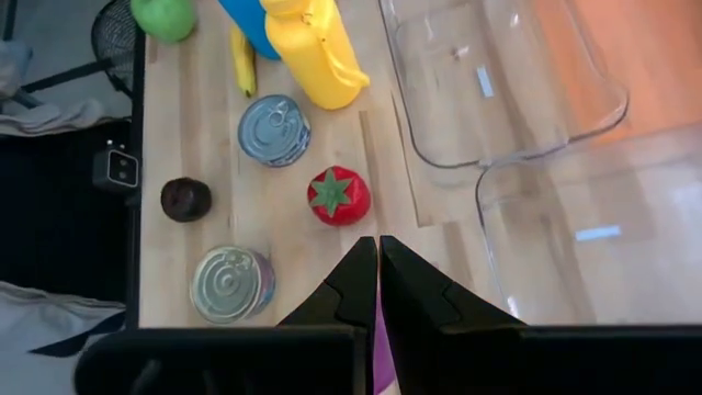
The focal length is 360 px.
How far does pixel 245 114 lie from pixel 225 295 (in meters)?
0.22

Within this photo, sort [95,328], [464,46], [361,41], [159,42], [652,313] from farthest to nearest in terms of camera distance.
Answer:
1. [95,328]
2. [159,42]
3. [361,41]
4. [464,46]
5. [652,313]

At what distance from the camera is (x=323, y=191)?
36.1 cm

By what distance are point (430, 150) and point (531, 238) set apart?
0.14m

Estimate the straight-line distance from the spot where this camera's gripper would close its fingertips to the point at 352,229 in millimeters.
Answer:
298

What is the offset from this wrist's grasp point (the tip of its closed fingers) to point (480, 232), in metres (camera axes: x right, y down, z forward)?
(0.127, 0.021, 0.263)

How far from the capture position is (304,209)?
42.7 centimetres

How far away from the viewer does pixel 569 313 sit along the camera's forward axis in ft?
1.10

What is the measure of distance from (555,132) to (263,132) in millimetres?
328

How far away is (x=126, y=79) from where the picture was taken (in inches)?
47.99

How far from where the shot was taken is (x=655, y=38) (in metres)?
0.38

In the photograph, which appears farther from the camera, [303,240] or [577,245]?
[303,240]

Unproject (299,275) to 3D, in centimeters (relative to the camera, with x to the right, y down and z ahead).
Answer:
(-5.7, 9.3, 40.9)

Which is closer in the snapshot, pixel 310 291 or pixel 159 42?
pixel 310 291

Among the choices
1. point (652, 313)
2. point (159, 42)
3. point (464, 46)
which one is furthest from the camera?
point (159, 42)

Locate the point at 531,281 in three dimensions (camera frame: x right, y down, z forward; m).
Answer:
(0.179, 0.086, 0.349)

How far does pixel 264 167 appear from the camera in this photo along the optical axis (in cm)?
45.4

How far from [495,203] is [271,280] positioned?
0.26 m

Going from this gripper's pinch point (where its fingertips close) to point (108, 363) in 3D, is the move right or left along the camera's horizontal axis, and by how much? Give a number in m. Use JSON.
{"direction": "left", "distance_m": 0.035}

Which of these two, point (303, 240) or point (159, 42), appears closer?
point (303, 240)

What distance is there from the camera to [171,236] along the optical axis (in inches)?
18.22

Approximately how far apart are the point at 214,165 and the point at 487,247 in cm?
35.1

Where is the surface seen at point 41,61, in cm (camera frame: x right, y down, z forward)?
(-169.3, -72.6, 193.9)

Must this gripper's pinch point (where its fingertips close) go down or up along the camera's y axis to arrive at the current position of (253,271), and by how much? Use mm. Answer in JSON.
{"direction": "down", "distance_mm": 64}

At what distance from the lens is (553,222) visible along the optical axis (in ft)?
1.17

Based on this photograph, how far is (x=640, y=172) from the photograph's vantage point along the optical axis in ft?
1.14

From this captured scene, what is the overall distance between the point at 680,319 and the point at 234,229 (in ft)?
1.51
